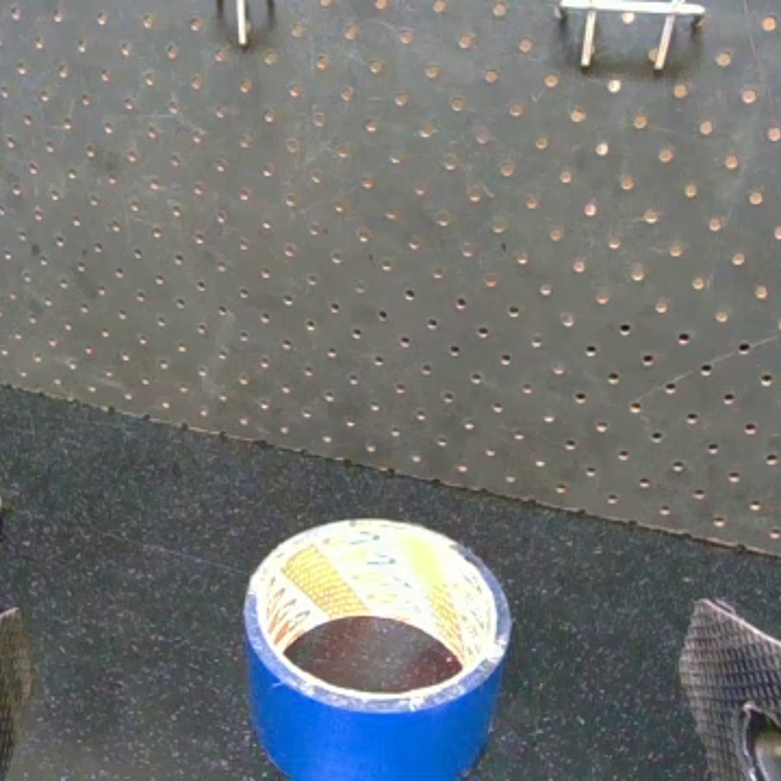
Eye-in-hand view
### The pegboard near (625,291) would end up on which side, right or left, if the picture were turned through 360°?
Right.

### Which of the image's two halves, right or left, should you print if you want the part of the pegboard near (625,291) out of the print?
Left.

